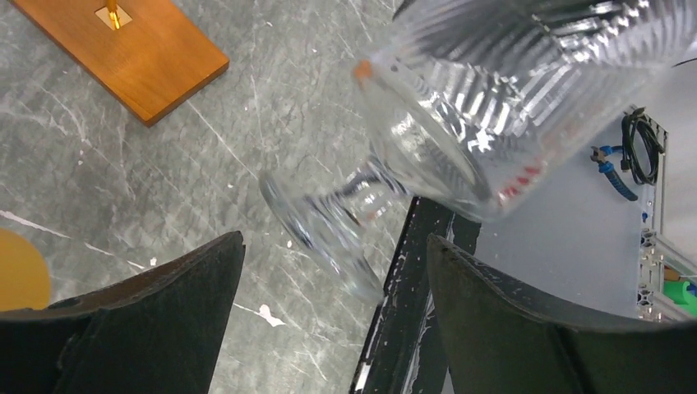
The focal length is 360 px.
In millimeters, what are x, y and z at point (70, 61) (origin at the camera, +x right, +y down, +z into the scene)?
(-289, -144, 366)

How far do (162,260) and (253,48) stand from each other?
0.919 ft

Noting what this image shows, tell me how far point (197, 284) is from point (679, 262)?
95.3cm

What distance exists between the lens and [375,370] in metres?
0.428

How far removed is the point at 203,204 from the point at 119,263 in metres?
0.097

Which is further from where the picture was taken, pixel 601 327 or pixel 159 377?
pixel 159 377

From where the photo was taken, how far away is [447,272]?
4.65 inches

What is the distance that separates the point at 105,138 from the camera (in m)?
0.363

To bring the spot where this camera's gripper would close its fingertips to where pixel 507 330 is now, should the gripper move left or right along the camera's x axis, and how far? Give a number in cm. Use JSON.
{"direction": "right", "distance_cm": 4.0}

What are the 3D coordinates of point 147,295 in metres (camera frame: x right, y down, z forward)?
(-0.046, 0.022, 0.081)

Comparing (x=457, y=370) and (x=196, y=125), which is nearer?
(x=457, y=370)

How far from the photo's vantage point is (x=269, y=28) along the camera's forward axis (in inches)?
18.38

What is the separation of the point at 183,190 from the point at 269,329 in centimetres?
17.8

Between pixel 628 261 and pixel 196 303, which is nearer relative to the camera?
pixel 196 303

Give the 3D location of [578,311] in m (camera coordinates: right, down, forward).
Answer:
(0.047, 0.023, 0.072)

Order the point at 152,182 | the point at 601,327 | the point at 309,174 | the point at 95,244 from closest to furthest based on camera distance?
the point at 601,327
the point at 95,244
the point at 152,182
the point at 309,174

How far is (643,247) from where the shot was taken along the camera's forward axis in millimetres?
698

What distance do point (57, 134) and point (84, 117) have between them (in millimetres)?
28

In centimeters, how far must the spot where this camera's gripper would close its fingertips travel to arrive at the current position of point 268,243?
27.5

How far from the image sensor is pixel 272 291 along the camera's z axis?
15.70 inches

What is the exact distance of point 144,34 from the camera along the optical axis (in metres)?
0.382

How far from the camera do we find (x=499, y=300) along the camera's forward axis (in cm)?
8.0

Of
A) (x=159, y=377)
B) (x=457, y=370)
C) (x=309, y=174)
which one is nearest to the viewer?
(x=159, y=377)

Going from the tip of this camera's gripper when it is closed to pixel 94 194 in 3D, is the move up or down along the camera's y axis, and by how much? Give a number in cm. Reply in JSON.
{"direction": "up", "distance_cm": 2.3}

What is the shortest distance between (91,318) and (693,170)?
3.617 feet

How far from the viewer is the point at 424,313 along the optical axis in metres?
0.467

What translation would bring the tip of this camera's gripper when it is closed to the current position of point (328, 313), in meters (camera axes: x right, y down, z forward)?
(-0.017, 0.117, 0.270)
